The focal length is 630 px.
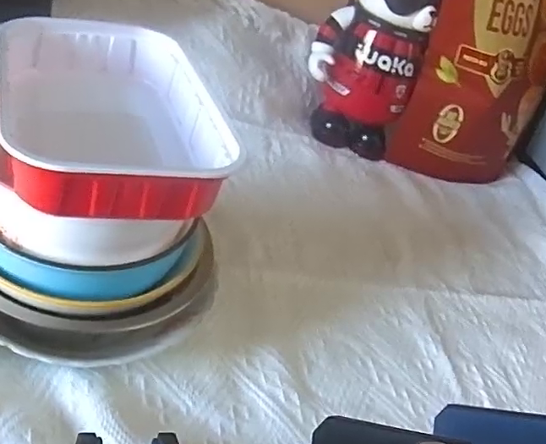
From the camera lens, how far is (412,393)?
45.6 centimetres

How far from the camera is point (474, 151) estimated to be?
0.721 m

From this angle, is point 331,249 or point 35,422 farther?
point 331,249

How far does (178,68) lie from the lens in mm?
380

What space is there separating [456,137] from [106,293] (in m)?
0.493

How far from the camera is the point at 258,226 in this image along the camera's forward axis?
0.559m

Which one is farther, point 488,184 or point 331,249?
point 488,184

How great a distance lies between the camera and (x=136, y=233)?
1.053 feet

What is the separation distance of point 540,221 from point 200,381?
516 mm

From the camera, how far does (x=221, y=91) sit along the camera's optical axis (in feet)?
2.185

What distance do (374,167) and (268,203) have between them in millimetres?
168

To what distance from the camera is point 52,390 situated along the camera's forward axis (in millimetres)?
351

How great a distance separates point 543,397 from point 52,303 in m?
0.417

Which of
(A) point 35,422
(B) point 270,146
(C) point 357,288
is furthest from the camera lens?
(B) point 270,146

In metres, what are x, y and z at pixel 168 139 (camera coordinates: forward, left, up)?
(0.355, 0.058, 0.047)

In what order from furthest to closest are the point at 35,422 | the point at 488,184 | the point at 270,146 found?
1. the point at 488,184
2. the point at 270,146
3. the point at 35,422

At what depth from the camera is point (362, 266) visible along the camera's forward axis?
1.849 ft

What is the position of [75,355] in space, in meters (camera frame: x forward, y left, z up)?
(0.337, 0.109, -0.074)

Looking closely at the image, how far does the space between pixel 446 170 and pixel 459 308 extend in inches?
8.66

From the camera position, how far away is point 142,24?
0.656 metres

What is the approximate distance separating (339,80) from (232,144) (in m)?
0.389

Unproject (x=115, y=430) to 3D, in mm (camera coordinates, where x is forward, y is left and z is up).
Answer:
(340, 88, -119)
